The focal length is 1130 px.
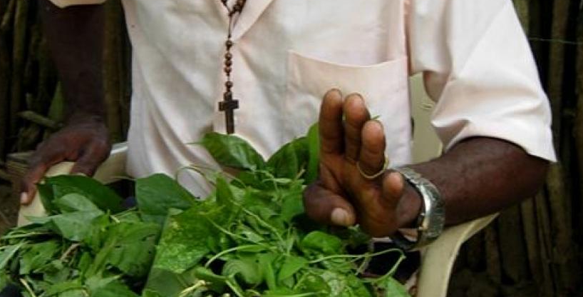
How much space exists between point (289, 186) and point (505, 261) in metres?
1.65

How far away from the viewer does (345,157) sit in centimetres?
135

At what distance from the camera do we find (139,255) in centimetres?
141

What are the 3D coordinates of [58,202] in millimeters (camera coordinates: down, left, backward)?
(76, 327, -1577)

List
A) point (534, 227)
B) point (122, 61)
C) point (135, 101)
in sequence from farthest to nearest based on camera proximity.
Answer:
point (122, 61) > point (534, 227) > point (135, 101)

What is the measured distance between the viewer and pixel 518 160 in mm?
1563

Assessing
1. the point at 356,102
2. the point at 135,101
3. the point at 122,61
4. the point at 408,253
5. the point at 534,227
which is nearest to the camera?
the point at 356,102

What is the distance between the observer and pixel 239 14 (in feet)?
5.69

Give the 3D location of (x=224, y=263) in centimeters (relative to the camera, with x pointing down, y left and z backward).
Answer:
(14, 8, -135)

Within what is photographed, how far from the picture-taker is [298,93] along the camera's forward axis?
5.63ft

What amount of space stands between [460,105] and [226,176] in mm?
386

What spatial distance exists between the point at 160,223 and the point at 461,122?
0.44 m

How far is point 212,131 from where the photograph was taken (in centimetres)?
180

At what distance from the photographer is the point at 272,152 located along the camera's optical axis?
1766 mm

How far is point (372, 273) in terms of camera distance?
1592 millimetres

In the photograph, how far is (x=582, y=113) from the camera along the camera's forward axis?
2.77 metres

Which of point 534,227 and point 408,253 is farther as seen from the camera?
point 534,227

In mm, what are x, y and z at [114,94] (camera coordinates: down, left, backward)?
(-169, 558, -3532)

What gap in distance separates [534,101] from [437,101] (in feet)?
0.58

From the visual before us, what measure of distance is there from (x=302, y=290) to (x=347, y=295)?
62mm

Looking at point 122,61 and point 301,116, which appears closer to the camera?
point 301,116

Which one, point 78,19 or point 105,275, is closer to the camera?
point 105,275

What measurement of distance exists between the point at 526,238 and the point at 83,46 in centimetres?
136
